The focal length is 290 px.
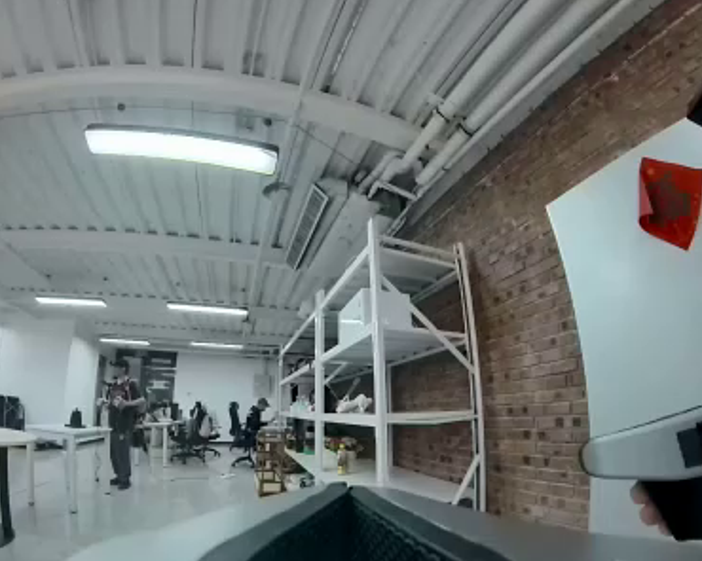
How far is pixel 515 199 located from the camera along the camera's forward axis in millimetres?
1479

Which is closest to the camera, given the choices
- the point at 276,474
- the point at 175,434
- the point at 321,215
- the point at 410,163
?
the point at 410,163

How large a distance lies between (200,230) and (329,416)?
8.007 ft

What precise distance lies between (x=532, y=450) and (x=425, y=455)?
32.66 inches

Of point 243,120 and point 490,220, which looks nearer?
point 490,220

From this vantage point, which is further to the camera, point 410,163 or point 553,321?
point 410,163

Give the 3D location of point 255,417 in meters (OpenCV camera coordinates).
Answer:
(-1.750, 2.424, 4.583)

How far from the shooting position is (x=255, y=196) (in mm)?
2619

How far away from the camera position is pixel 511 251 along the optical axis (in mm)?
1451

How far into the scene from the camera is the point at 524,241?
1382 millimetres

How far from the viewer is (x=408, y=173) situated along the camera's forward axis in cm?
204.5

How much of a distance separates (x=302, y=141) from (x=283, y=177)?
40.7cm

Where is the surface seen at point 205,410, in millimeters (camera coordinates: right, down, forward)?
(-2825, 2395, 4741)

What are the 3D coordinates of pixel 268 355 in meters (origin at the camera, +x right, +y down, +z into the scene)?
(-1.760, 1.546, 5.777)

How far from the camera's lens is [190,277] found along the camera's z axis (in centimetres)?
391.9

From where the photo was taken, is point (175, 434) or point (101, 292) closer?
point (101, 292)

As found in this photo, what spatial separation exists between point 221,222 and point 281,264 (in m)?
0.819

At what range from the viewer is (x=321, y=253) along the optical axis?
289.8 centimetres

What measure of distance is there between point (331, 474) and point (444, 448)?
78.6cm

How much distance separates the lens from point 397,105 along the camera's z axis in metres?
1.891

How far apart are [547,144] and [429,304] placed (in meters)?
1.214

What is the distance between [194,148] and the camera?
158.8 cm

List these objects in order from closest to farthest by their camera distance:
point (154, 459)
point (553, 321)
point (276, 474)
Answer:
point (553, 321), point (276, 474), point (154, 459)
